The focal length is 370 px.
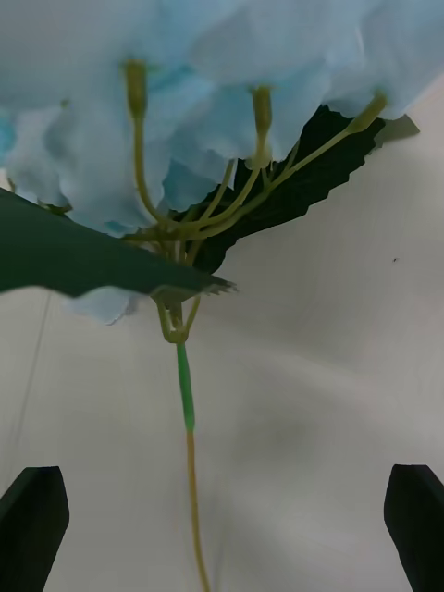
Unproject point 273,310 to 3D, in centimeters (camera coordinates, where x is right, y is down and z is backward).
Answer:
(2.3, 0.5, -15.2)

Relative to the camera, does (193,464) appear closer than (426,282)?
No

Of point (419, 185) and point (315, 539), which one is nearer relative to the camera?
point (419, 185)

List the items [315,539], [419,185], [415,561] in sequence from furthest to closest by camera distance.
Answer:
[315,539], [419,185], [415,561]

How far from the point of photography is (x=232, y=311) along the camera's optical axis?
158 mm

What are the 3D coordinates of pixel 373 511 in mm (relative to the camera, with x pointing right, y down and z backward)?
(63, 86, -145)

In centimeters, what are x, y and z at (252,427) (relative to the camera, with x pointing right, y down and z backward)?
(1.5, 5.7, -15.8)

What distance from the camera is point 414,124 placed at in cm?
13.1

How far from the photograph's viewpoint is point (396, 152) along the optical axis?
0.134 metres

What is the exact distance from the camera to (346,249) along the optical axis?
0.464 ft

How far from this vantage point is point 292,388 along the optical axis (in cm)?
15.2

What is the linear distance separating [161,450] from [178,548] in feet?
0.161

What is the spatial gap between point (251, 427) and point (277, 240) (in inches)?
3.22

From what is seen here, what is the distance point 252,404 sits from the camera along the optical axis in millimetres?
158

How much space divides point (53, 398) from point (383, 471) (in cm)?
16.1

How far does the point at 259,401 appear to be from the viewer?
15.6cm

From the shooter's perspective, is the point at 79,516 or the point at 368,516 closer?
the point at 368,516

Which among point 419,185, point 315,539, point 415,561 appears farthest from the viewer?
point 315,539

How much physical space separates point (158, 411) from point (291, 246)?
3.85 inches

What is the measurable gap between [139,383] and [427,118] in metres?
0.162

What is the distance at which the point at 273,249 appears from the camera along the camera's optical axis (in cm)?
15.0

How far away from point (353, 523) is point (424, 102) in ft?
0.541

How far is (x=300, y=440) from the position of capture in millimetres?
152
